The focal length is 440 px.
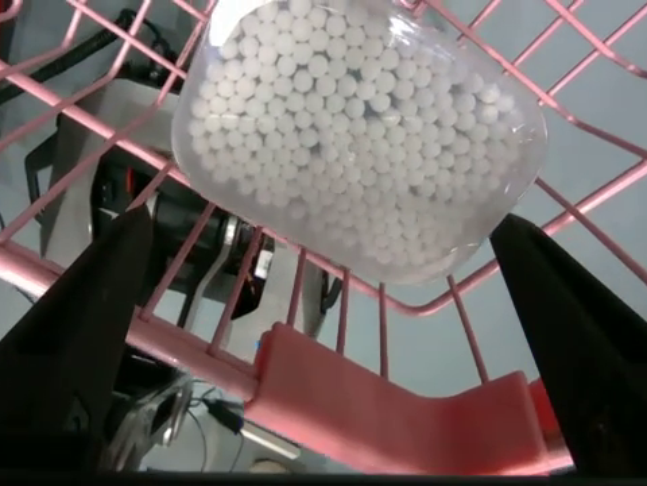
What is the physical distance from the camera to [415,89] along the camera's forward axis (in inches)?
4.41

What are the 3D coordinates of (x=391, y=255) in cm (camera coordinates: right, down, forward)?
(2.0, 0.4, 13.6)

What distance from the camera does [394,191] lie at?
0.410 feet

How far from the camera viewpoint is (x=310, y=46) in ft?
0.35

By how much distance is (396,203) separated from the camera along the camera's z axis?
0.13m

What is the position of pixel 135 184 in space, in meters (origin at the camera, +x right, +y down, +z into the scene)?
(-0.328, -0.101, 0.740)

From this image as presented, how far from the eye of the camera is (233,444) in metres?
1.53

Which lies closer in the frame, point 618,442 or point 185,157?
point 618,442

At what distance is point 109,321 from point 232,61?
0.07m

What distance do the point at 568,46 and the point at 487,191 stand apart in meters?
0.73

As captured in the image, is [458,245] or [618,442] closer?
[618,442]

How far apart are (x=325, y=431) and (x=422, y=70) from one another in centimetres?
9.9

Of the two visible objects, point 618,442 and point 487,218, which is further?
point 487,218

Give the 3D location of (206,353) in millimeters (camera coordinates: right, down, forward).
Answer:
(-33, 31, 120)

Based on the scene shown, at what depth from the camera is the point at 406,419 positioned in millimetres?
146

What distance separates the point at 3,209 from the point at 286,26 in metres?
1.26

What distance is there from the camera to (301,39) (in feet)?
0.35

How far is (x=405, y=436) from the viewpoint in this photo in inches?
5.55

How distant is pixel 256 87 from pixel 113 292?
60 millimetres

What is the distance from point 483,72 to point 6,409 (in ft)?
0.40

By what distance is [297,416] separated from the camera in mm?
123
